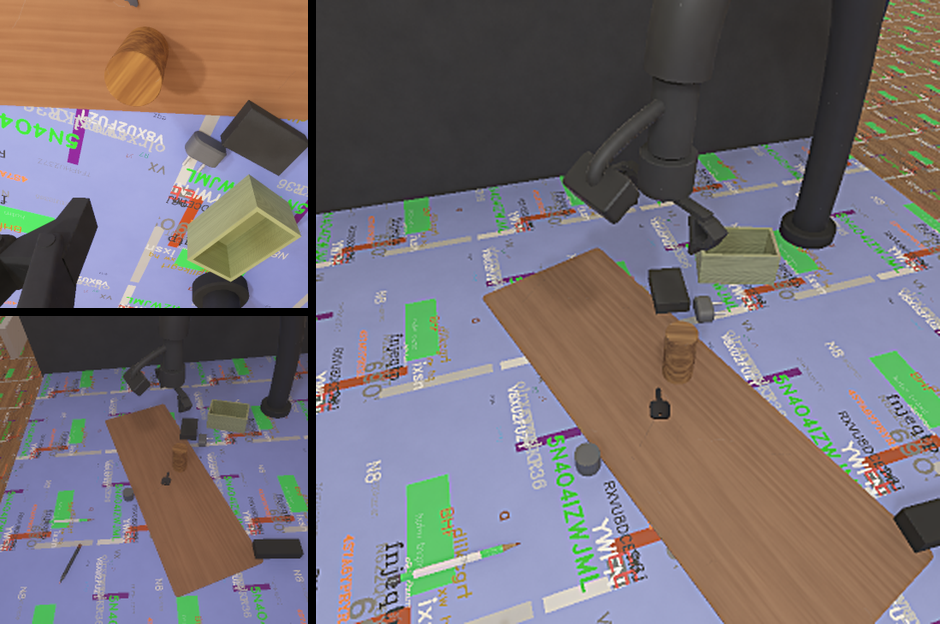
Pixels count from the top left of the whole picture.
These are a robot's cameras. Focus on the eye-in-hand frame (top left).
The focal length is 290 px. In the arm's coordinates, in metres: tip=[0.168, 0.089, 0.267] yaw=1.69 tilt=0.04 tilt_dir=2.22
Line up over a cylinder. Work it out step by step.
Cylinder: at (138, 68)
Where the gripper would land: (205, 55)
Offset right in the picture ≈ -0.048 m
Offset up in the picture ≈ 0.014 m (measured parallel to the ground, though from here the point appears below the landing spot)
Picture right, in the arm's axes = (cos(yaw), sin(yaw)) = (cos(1.69), sin(1.69)) = (-0.119, 0.993)
Picture up, in the arm's axes = (-sin(yaw), cos(yaw)) = (-0.993, -0.119)
Move = offset right × picture right + offset up × picture up = -0.048 × (-0.119, 0.993) + 0.014 × (-0.993, -0.119) = (-0.008, -0.049) m
Target = tip + move = (0.168, 0.089) + (-0.008, -0.049) = (0.160, 0.040) m
Distance to move = √((-0.008)² + (-0.049)²) = 0.050 m
Already lined up (within 0.02 m)? 0.050 ≥ 0.02, so no
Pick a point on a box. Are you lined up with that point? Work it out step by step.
Box: at (263, 138)
Where the gripper would land: (205, 55)
Offset right in the picture ≈ 0.059 m
Offset up in the picture ≈ -0.074 m
Picture right, in the arm's axes = (cos(yaw), sin(yaw)) = (cos(1.69), sin(1.69)) = (-0.119, 0.993)
Picture up, in the arm's axes = (-sin(yaw), cos(yaw)) = (-0.993, -0.119)
Move = offset right × picture right + offset up × picture up = 0.059 × (-0.119, 0.993) + (-0.074) × (-0.993, -0.119) = (0.066, 0.067) m
Target = tip + move = (0.168, 0.089) + (0.066, 0.067) = (0.234, 0.156) m
Distance to move = √(0.066² + 0.067²) = 0.094 m
Lined up (within 0.02 m)? 0.094 ≥ 0.02, so no
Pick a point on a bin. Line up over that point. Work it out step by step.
Bin: at (245, 237)
Where the gripper would land: (205, 55)
Offset right in the picture ≈ 0.058 m
Offset up in the picture ≈ -0.237 m
Picture right, in the arm's axes = (cos(yaw), sin(yaw)) = (cos(1.69), sin(1.69)) = (-0.119, 0.993)
Picture up, in the arm's axes = (-sin(yaw), cos(yaw)) = (-0.993, -0.119)
Move = offset right × picture right + offset up × picture up = 0.058 × (-0.119, 0.993) + (-0.237) × (-0.993, -0.119) = (0.228, 0.086) m
Target = tip + move = (0.168, 0.089) + (0.228, 0.086) = (0.396, 0.175) m
Distance to move = √(0.228² + 0.086²) = 0.244 m
Already lined up (within 0.02 m)? 0.244 ≥ 0.02, so no
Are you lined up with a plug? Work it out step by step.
Plug: at (205, 151)
Where the gripper would land: (205, 55)
Offset right in the picture ≈ 0.001 m
Offset up in the picture ≈ -0.088 m
Picture right, in the arm's axes = (cos(yaw), sin(yaw)) = (cos(1.69), sin(1.69)) = (-0.119, 0.993)
Picture up, in the arm's axes = (-sin(yaw), cos(yaw)) = (-0.993, -0.119)
Move = offset right × picture right + offset up × picture up = 0.001 × (-0.119, 0.993) + (-0.088) × (-0.993, -0.119) = (0.087, 0.011) m
Target = tip + move = (0.168, 0.089) + (0.087, 0.011) = (0.255, 0.100) m
Distance to move = √(0.087² + 0.011²) = 0.088 m
Lined up (within 0.02 m)? 0.088 ≥ 0.02, so no
